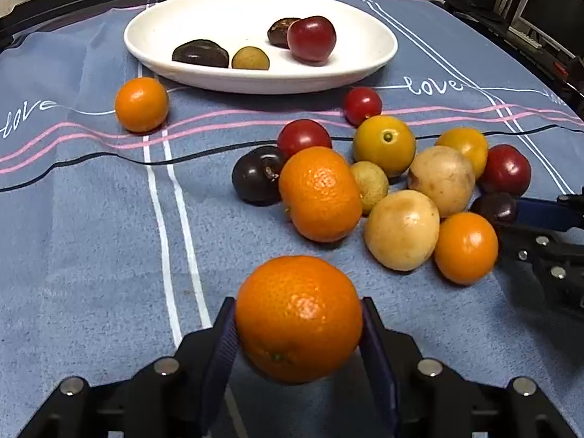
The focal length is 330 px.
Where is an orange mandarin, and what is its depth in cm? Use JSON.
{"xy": [298, 317], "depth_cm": 9.4}
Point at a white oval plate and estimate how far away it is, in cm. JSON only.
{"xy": [212, 15], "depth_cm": 31.2}
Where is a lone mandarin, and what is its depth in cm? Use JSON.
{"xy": [140, 105], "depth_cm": 18.1}
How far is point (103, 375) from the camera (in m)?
0.11
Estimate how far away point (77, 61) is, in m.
0.25
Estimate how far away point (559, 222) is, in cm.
15.3
